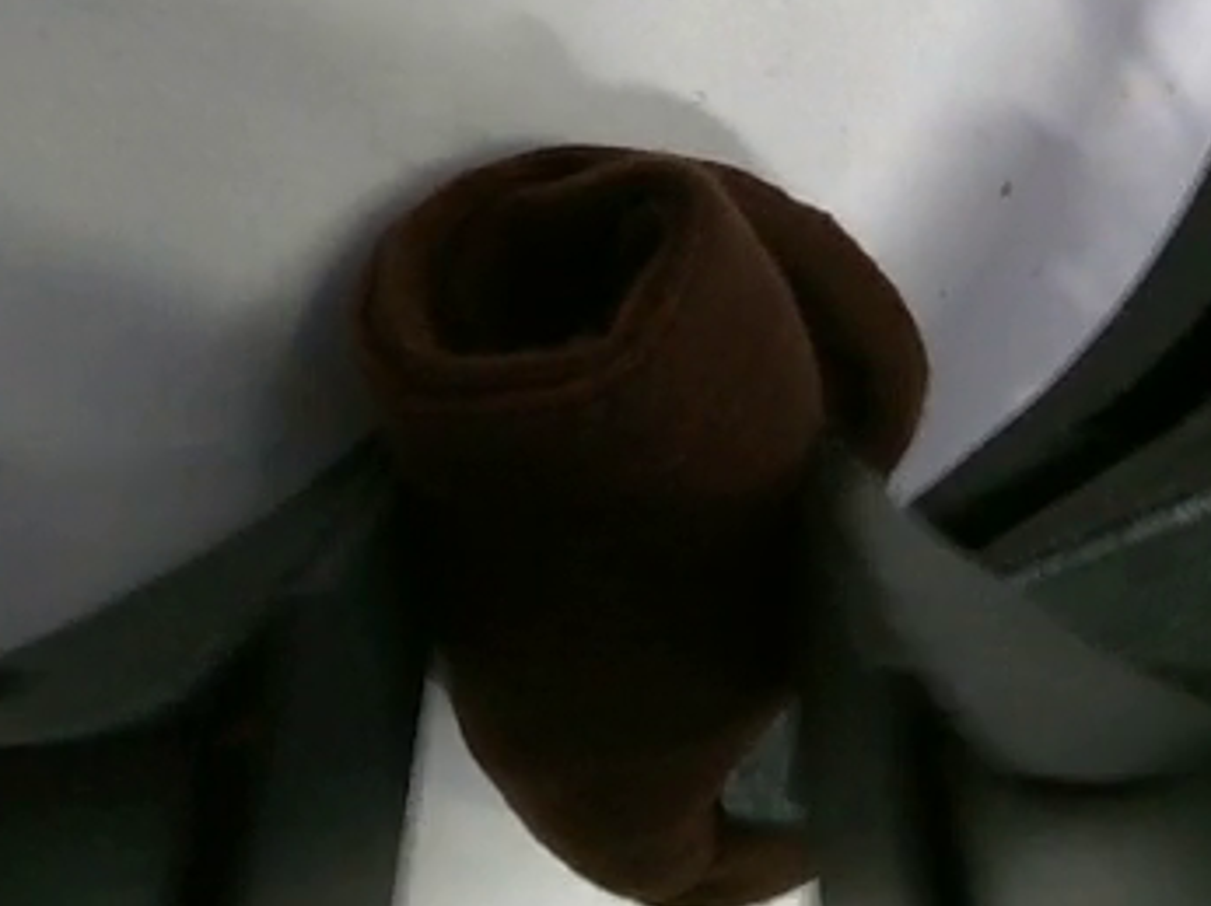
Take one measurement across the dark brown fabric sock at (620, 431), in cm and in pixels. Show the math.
Actual size ≈ 7.3 cm
Endpoints: (527, 818), (686, 162)
Apparent size = √((686 − 527)² + (818 − 162)²) = 675 px
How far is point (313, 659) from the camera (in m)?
0.088
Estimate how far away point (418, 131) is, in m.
0.141
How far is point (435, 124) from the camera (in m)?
0.143
